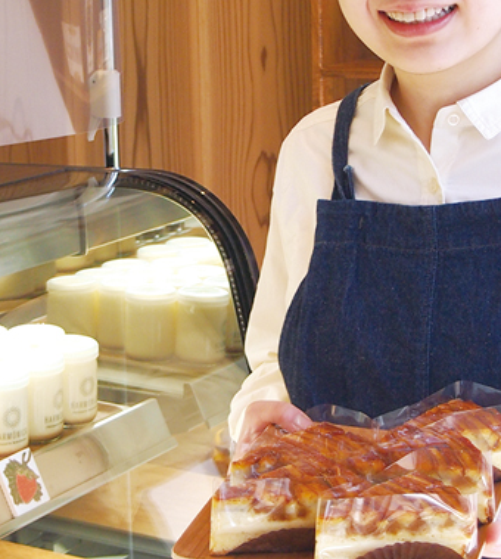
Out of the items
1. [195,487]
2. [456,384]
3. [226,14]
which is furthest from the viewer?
[226,14]

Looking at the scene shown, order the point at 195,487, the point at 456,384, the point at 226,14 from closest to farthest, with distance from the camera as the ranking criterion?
1. the point at 456,384
2. the point at 195,487
3. the point at 226,14

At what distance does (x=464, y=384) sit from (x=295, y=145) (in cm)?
38

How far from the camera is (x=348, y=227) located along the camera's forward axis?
53.1 inches

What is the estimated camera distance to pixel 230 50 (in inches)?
123

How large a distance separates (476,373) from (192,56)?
6.67ft

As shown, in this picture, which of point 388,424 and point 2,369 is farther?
point 2,369

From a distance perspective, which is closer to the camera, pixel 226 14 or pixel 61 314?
pixel 61 314

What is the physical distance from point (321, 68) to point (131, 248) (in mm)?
1229

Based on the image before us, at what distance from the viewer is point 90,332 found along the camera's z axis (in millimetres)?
1633

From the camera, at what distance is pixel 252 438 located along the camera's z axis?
4.10 ft

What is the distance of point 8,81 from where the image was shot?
60.6 inches

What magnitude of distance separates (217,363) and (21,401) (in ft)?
1.19

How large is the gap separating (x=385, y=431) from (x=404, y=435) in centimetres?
3

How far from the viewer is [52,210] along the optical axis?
1.52m

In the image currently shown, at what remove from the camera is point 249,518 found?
1.12 metres

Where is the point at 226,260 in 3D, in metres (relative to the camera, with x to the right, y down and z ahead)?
(-0.03, -0.03, 1.67)

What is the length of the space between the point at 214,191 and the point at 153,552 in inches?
62.8

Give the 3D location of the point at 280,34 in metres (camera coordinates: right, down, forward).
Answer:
(0.08, -0.62, 3.07)

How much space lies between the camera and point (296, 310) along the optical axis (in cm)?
139

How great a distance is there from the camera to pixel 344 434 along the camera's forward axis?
1.20 metres

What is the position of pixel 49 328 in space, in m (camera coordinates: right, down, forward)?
(-0.26, 0.06, 1.60)
